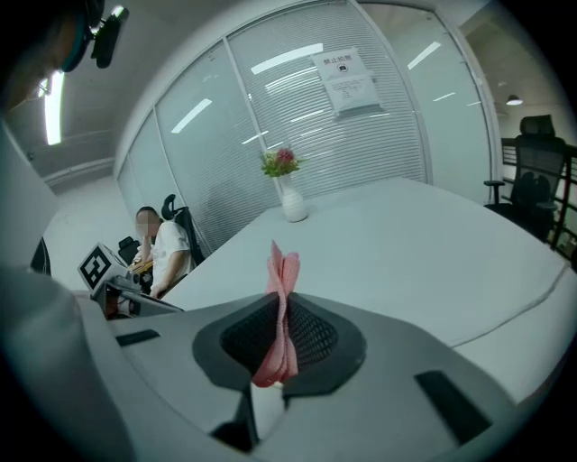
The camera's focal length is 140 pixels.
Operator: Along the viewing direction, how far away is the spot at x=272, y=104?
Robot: 31 inches
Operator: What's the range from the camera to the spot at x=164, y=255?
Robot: 31 inches
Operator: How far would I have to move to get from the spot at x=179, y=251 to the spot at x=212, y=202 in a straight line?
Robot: 26 inches
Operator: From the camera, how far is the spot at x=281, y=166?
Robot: 20 inches
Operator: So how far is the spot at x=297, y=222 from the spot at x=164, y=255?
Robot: 39 inches
